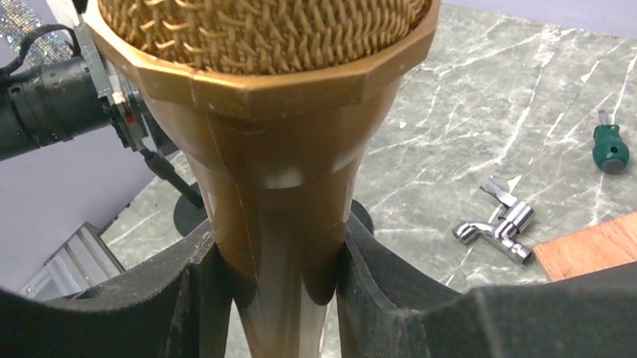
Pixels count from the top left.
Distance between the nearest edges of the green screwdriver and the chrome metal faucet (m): 0.097
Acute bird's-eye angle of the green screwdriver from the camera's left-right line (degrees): 76
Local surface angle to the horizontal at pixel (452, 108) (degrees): 0
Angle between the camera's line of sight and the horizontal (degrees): 53
